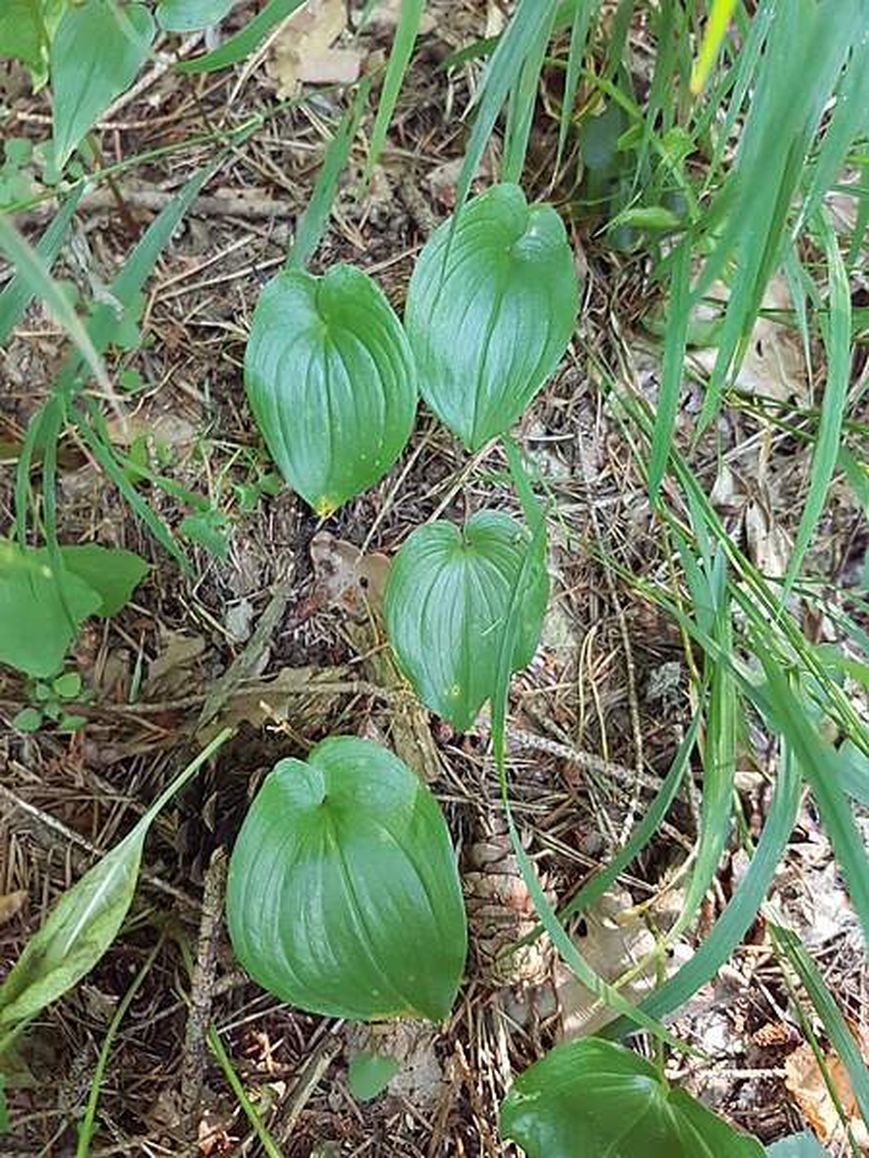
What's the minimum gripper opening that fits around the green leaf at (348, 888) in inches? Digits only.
1.9
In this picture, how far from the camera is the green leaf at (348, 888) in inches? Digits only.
11.0
